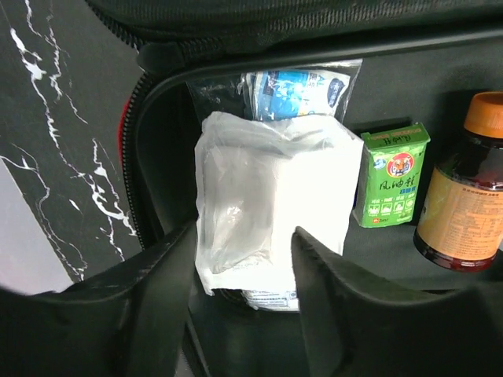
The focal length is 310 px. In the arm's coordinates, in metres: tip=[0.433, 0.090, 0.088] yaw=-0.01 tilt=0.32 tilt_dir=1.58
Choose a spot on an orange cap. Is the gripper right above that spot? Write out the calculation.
Orange cap: at (484, 117)
Where the gripper would land: (242, 210)
Error right in the picture ≈ 0.119 m
Error up in the picture ≈ 0.047 m
Picture right, in the arm's axes = (cos(yaw), sin(yaw)) = (cos(-0.01), sin(-0.01)) = (1.000, -0.010)
Picture up, in the arm's axes = (-sin(yaw), cos(yaw)) = (0.010, 1.000)
Move = error right · picture right + error up · picture up = 0.119 · (1.000, -0.010) + 0.047 · (0.010, 1.000) = (0.119, 0.046) m
Target = tip + move = (0.433, 0.090) + (0.119, 0.046) = (0.552, 0.136) m
Length of the move = √(0.119² + 0.046²) = 0.128 m
Lined up (within 0.02 m)? 0.128 ≥ 0.02, so no
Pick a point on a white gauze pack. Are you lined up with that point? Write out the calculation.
White gauze pack: at (271, 178)
Where the gripper would land: (242, 210)
Error right in the picture ≈ 0.015 m
Error up in the picture ≈ 0.019 m
Picture right, in the arm's axes = (cos(yaw), sin(yaw)) = (cos(-0.01), sin(-0.01)) = (1.000, -0.010)
Picture up, in the arm's axes = (-sin(yaw), cos(yaw)) = (0.010, 1.000)
Move = error right · picture right + error up · picture up = 0.015 · (1.000, -0.010) + 0.019 · (0.010, 1.000) = (0.015, 0.019) m
Target = tip + move = (0.433, 0.090) + (0.015, 0.019) = (0.448, 0.109) m
Length of the move = √(0.015² + 0.019²) = 0.024 m
Lined up (within 0.02 m)? 0.024 ≥ 0.02, so no
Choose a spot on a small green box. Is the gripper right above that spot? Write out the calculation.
Small green box: at (394, 153)
Where the gripper would land: (242, 210)
Error right in the picture ≈ 0.082 m
Error up in the picture ≈ 0.025 m
Picture right, in the arm's axes = (cos(yaw), sin(yaw)) = (cos(-0.01), sin(-0.01)) = (1.000, -0.010)
Picture up, in the arm's axes = (-sin(yaw), cos(yaw)) = (0.010, 1.000)
Move = error right · picture right + error up · picture up = 0.082 · (1.000, -0.010) + 0.025 · (0.010, 1.000) = (0.082, 0.024) m
Target = tip + move = (0.433, 0.090) + (0.082, 0.024) = (0.515, 0.114) m
Length of the move = √(0.082² + 0.024²) = 0.085 m
Lined up (within 0.02 m)? 0.085 ≥ 0.02, so no
